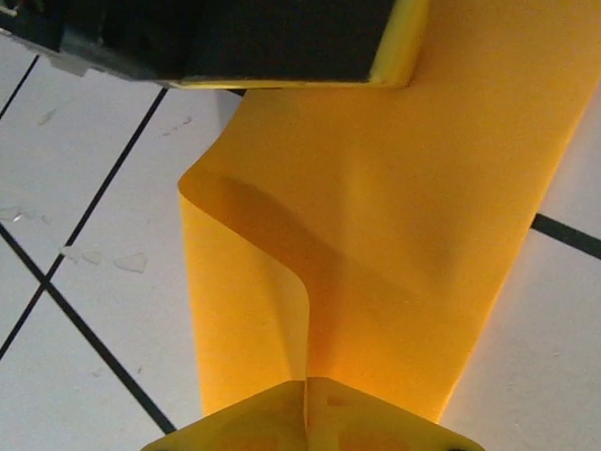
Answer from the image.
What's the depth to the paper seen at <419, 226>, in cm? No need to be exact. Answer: approx. 11 cm
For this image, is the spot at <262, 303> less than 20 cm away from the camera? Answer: yes
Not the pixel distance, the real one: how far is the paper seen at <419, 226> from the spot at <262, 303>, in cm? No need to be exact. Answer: approx. 5 cm
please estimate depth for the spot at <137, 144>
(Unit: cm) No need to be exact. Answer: approx. 17 cm
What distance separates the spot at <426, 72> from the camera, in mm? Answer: approx. 119 mm
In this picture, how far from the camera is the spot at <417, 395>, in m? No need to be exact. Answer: approx. 0.10 m
